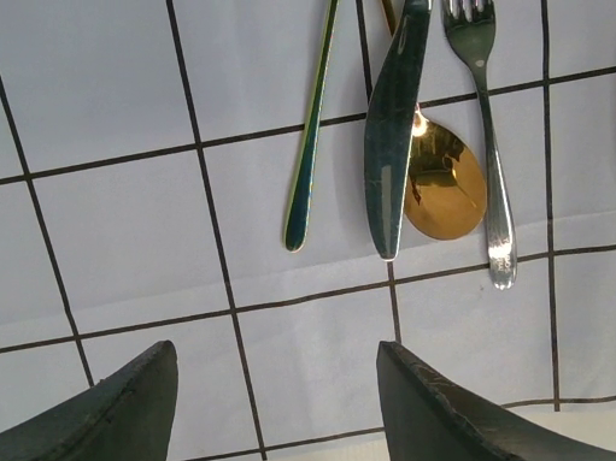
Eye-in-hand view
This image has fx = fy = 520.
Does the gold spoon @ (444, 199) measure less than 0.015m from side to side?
no
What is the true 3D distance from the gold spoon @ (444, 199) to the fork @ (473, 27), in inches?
3.0in
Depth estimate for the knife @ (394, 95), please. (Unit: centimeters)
22.7cm
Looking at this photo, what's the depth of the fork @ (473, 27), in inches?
9.0in
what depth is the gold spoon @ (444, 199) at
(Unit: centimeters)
23.3cm
